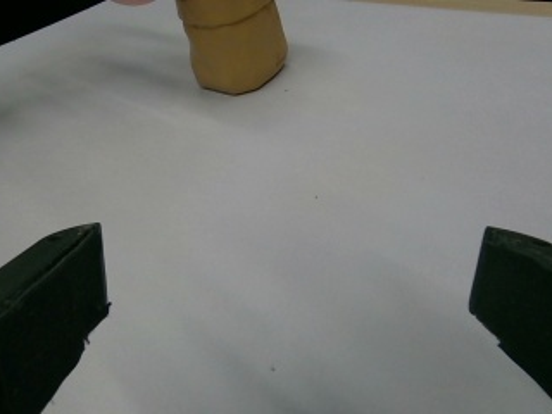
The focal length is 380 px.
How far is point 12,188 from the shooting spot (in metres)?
0.259

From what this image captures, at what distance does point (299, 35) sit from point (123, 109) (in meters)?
0.188

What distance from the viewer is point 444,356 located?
149 millimetres

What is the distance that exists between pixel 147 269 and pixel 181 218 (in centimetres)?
3.8

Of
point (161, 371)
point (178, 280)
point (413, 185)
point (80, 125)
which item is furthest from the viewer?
point (80, 125)

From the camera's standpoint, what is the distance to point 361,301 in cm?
16.9

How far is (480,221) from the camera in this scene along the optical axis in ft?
0.627

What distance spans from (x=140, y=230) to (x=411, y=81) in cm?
22.3

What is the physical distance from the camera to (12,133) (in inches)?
12.49

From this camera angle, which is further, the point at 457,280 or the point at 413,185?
the point at 413,185

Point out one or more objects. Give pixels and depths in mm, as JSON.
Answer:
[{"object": "cup", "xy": [233, 43], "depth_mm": 278}]

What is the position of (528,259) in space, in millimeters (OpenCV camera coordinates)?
(48, 10, 75)

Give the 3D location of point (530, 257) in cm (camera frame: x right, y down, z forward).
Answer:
(4.9, 1.0, 7.5)

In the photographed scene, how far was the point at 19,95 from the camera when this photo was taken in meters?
0.371

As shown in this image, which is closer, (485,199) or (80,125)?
(485,199)

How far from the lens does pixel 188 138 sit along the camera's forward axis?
27.4 cm

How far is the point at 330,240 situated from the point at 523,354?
11.8 cm

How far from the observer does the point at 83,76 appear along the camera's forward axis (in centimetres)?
38.0
